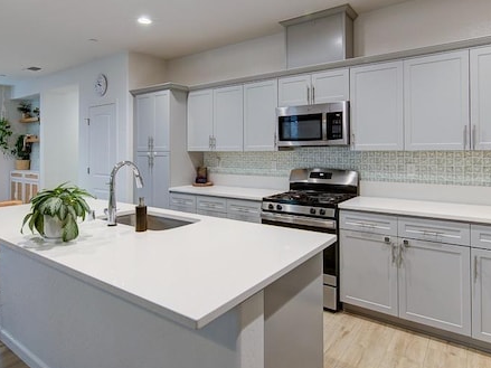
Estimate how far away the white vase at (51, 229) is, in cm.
168.4
